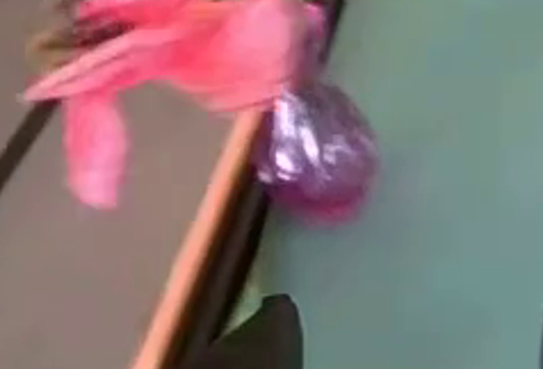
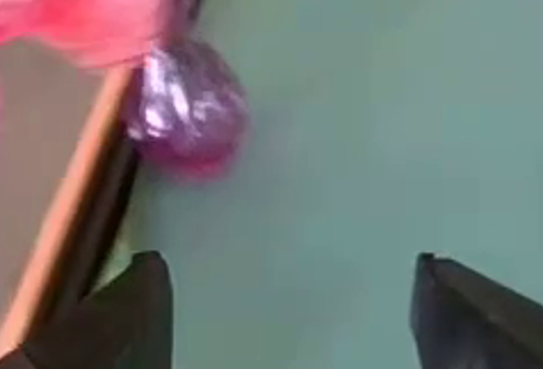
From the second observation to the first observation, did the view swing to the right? no
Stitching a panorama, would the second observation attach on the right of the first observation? yes
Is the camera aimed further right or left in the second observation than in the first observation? right
